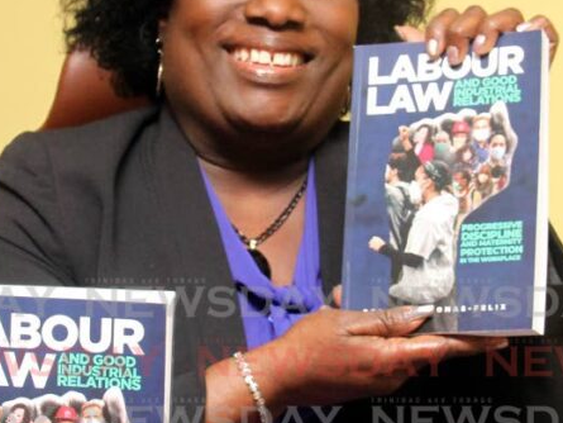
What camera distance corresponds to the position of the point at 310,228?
144 cm

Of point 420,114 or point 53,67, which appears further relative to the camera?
point 53,67

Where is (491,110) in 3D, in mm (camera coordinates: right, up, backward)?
(167, 80, -1083)

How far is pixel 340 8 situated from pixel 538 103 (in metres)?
0.40

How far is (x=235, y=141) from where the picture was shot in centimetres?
144

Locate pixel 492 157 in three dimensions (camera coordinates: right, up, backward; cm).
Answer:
(17, 4, -107)

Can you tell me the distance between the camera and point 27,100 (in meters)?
2.38

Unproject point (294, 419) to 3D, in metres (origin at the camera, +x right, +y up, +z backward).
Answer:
(0.01, -0.20, -1.31)

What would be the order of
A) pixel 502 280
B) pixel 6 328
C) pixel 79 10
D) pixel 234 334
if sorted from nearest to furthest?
pixel 6 328
pixel 502 280
pixel 234 334
pixel 79 10

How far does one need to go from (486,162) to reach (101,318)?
0.36 meters

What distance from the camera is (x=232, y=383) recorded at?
116 centimetres

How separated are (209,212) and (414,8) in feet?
1.40

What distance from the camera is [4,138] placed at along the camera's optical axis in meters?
2.40

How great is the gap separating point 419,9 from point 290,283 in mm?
441

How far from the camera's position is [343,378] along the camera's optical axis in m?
1.15

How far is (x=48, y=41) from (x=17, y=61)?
0.23 feet

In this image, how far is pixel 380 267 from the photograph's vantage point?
1.12 m

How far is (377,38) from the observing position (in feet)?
5.21

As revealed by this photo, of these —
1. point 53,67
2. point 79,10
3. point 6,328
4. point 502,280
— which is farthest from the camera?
point 53,67

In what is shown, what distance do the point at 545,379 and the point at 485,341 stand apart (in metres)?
0.19

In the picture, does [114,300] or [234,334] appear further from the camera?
[234,334]

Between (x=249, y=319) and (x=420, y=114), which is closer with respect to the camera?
(x=420, y=114)

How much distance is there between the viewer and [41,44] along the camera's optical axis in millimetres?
2374
